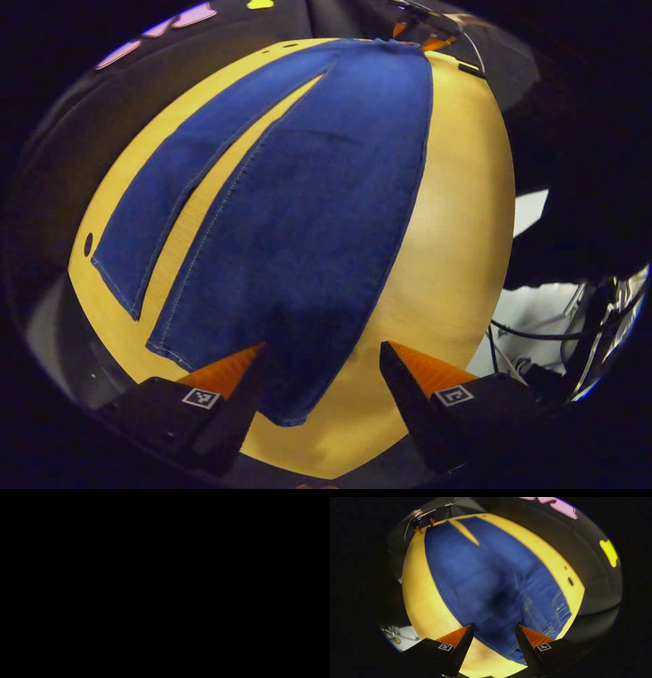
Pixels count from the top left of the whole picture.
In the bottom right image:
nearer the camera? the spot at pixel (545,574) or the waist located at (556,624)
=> The waist located at (556,624)
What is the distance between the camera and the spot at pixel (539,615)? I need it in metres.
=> 0.174 metres
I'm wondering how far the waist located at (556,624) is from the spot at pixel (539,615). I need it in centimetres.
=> 7.9 centimetres
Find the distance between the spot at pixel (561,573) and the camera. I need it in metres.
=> 0.256 metres
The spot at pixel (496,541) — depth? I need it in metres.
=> 0.253 metres
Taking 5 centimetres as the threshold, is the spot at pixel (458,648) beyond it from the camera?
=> Yes
